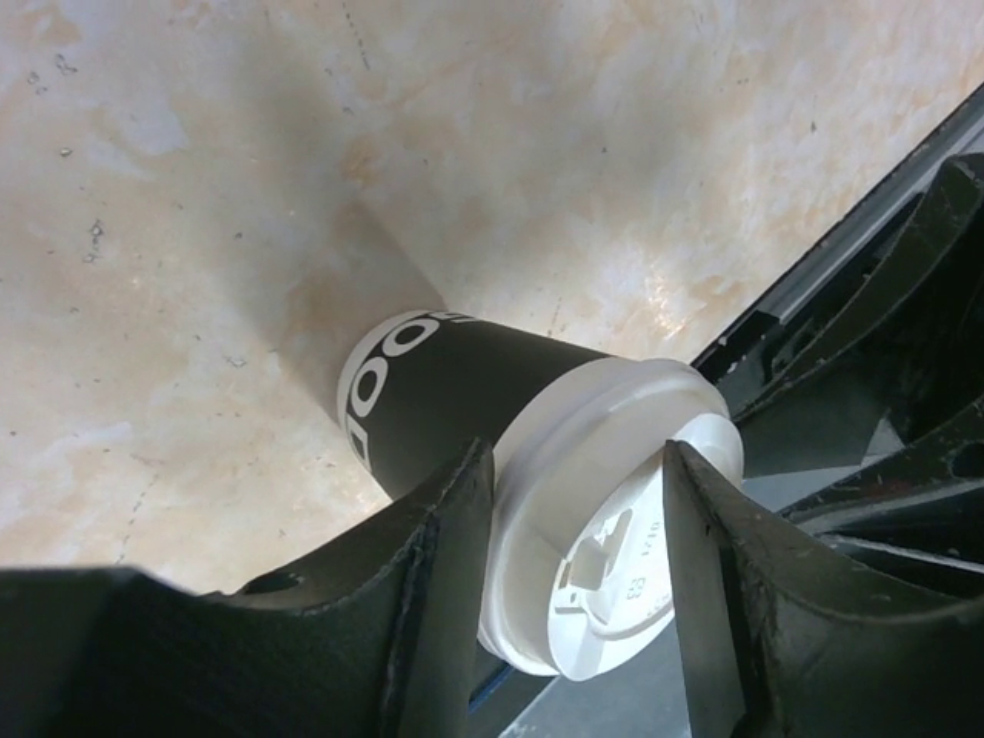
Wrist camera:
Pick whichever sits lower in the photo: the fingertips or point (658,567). Point (658,567)
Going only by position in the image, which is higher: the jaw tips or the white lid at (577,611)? The jaw tips
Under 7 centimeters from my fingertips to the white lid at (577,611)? Yes
